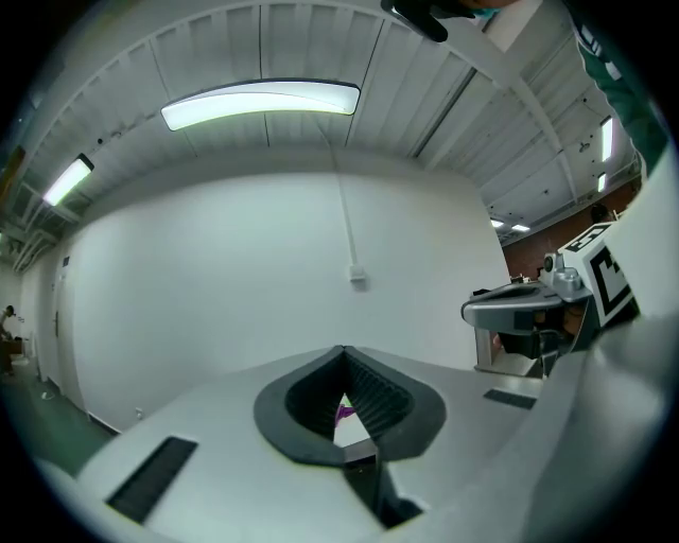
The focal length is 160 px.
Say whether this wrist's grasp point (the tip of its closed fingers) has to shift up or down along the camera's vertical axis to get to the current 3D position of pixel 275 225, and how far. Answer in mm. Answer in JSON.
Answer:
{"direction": "up", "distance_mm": 321}

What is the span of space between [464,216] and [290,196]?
164.2 cm

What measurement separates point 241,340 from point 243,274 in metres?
0.364

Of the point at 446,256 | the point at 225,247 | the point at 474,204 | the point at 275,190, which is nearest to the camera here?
the point at 225,247

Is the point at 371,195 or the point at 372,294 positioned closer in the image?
the point at 372,294

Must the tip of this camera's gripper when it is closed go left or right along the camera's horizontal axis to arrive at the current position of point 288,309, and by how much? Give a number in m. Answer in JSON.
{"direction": "left", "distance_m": 0.290}

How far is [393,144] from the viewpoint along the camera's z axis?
1.323 m

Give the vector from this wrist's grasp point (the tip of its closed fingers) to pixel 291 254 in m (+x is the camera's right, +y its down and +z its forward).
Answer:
(-0.296, -0.138, 0.795)

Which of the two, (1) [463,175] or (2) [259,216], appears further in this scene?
(1) [463,175]

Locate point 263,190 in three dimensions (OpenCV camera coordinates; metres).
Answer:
(-0.537, -0.545, 0.988)

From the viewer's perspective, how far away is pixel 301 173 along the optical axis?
1.091m

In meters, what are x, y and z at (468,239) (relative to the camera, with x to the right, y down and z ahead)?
(1.214, -0.280, 1.277)

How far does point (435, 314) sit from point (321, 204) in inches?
42.84

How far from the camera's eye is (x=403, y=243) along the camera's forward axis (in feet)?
3.558

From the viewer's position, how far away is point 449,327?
98.2 cm

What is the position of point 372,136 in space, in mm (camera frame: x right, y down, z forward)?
(297, -1229, 1222)

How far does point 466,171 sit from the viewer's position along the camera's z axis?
64.37 inches

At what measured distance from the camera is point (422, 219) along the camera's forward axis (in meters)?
1.197

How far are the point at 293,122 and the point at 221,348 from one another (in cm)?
166.3

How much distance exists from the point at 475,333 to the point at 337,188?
1.589 metres

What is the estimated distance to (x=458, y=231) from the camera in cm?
127.0

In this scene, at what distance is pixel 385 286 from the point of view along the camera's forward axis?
38.03 inches

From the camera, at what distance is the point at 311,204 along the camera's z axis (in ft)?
3.365

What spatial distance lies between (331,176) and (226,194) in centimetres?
78.2

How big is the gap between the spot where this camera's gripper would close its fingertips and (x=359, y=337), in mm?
818

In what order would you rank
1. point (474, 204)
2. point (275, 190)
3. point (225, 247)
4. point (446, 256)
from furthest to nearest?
point (474, 204), point (446, 256), point (275, 190), point (225, 247)
